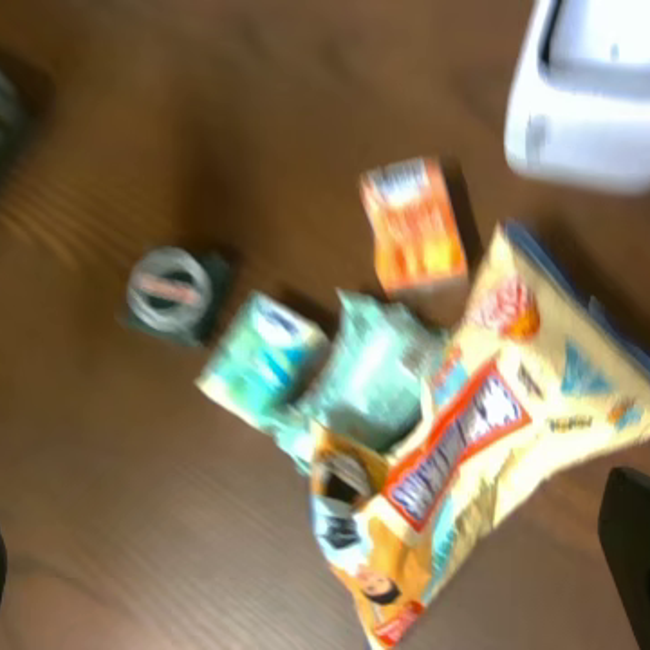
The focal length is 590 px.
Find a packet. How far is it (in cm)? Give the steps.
Location: (273, 342)
Edges: (229, 408), (291, 313)
Apparent size = √((291 - 229)² + (408 - 313)²) = 113 px
Actual size ≈ 7.1 cm
Depth = focal length · actual size / apparent size = 590 · 7.1 / 113 = 37.1 cm
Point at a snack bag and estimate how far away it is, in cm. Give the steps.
Location: (546, 396)
Edges: (316, 531), (602, 322)
Apparent size = √((602 - 316)² + (531 - 322)²) = 354 px
Actual size ≈ 17.7 cm
Depth = focal length · actual size / apparent size = 590 · 17.7 / 354 = 29.5 cm
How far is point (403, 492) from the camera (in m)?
0.270
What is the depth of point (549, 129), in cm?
32.2
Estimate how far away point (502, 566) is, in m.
0.319
